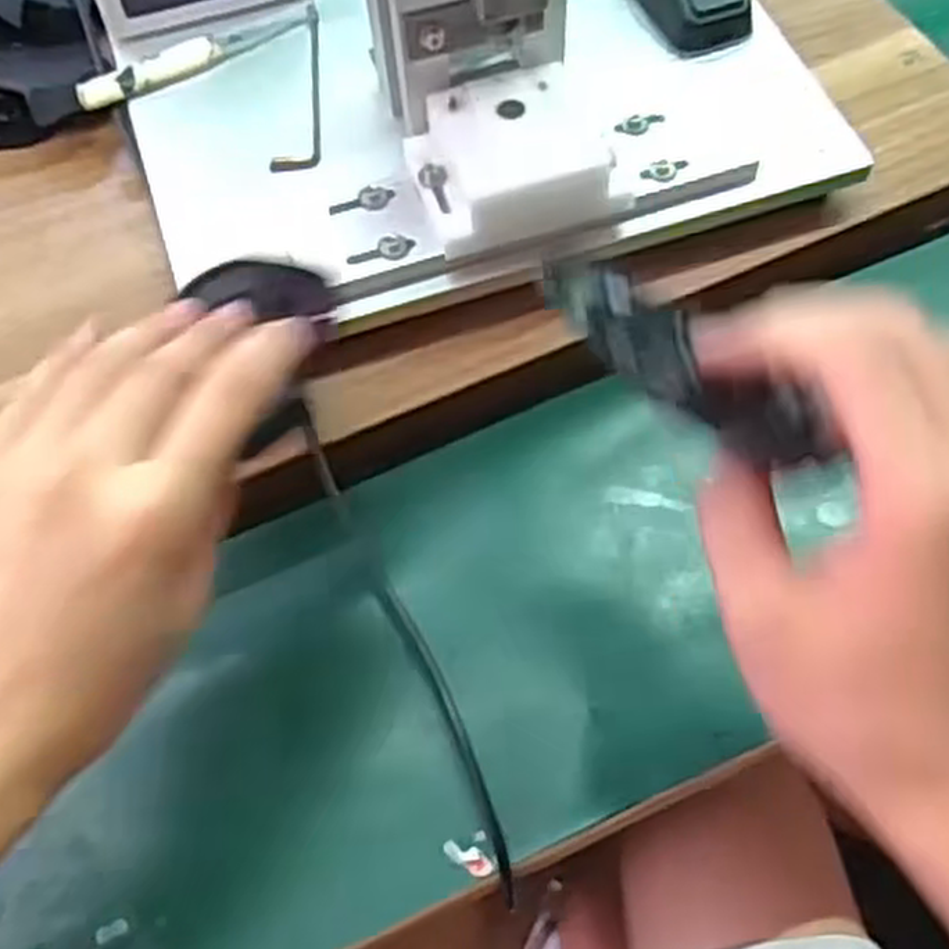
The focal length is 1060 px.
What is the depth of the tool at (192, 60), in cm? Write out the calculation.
Edge pixels: (77, 104), (308, 11)
True size across the line of sight: about 11.9 cm
Size in the image = sqrt((308 - 77)^2 + (104 - 11)^2) = 249 px
Depth = focal length * true size / size in the image = 1060 * 11.9 / 249 = 50.7 cm
